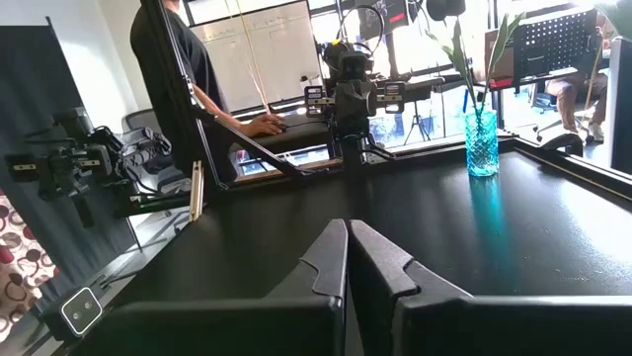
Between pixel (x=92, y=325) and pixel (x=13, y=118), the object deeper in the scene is pixel (x=13, y=118).
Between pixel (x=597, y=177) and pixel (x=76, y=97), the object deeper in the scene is pixel (x=76, y=97).
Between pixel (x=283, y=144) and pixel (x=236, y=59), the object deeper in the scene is pixel (x=236, y=59).
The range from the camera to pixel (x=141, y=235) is 3.01 m.
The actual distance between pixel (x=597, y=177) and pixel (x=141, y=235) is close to 3.35 m.
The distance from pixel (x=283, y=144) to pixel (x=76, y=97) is 2.16 m.
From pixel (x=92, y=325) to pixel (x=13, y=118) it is 2.31 m.
